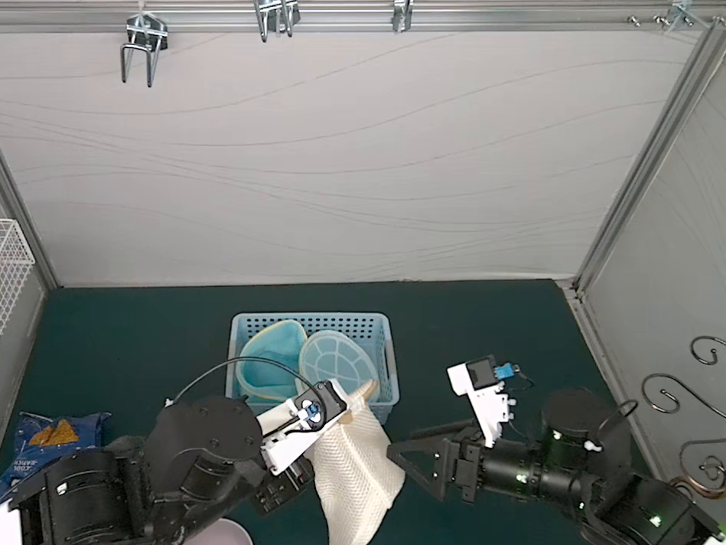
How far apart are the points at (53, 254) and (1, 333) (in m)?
0.52
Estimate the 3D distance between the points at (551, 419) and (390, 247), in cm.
75.0
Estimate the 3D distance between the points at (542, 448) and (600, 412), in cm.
6.0
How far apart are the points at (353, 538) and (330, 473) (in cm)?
8.4
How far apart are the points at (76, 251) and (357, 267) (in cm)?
60.7
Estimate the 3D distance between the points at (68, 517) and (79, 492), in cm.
1.7
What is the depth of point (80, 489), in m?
0.39
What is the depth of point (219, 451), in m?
0.38
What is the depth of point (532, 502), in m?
0.56
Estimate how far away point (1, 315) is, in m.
0.74
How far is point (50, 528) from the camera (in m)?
0.38
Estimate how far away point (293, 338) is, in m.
1.05
